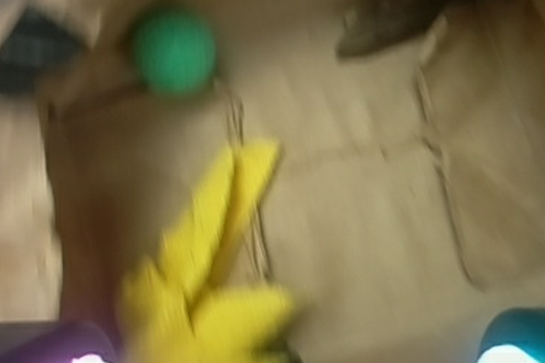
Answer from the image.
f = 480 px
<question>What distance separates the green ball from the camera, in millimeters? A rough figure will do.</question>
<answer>213 millimetres</answer>
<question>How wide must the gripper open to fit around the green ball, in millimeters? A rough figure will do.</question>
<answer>36 millimetres</answer>
